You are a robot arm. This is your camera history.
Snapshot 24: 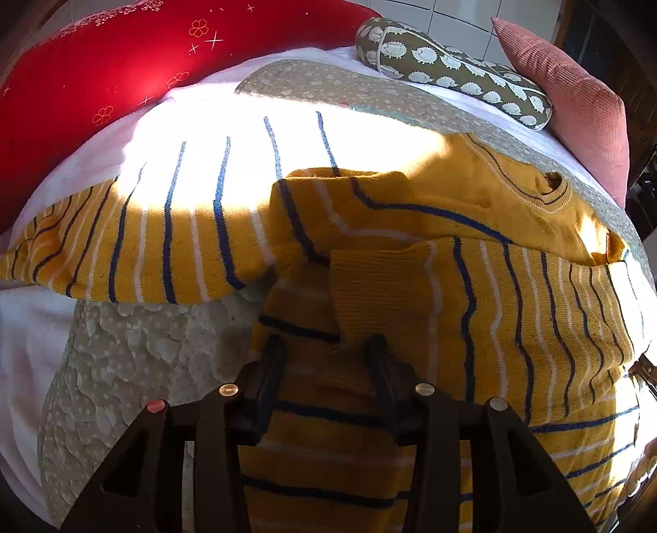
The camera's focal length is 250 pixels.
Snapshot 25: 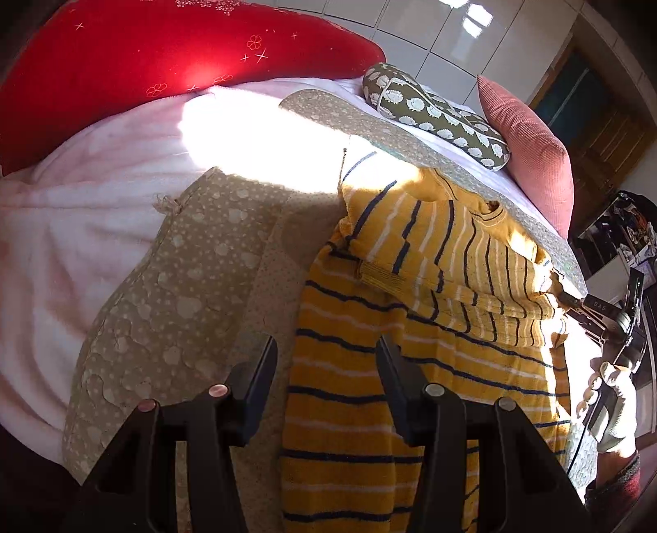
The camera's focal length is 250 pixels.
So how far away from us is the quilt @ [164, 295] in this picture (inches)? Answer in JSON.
{"estimate_in": 6.0}

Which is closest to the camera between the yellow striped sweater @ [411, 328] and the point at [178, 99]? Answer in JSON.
{"estimate": "yellow striped sweater @ [411, 328]"}

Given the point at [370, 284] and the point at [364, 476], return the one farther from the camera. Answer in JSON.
{"estimate": "point at [370, 284]"}

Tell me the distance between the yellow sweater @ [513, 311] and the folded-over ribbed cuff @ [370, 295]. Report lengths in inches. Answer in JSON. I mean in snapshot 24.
{"estimate_in": 3.5}

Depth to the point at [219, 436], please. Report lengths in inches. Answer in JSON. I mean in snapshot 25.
{"estimate_in": 2.2}

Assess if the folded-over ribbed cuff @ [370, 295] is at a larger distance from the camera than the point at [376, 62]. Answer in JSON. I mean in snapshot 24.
{"estimate": false}

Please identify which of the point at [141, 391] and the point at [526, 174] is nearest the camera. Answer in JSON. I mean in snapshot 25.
{"estimate": "point at [141, 391]"}

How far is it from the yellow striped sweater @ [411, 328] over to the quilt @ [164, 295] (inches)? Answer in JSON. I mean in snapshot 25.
{"estimate_in": 7.6}

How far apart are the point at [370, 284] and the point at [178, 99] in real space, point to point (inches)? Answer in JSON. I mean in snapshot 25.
{"estimate_in": 17.7}

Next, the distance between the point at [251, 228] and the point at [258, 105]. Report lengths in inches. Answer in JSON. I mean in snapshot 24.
{"estimate_in": 7.0}

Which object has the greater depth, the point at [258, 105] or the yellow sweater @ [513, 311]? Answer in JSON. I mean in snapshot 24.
{"estimate": "point at [258, 105]"}

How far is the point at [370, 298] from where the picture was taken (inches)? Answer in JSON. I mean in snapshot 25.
{"estimate_in": 7.9}

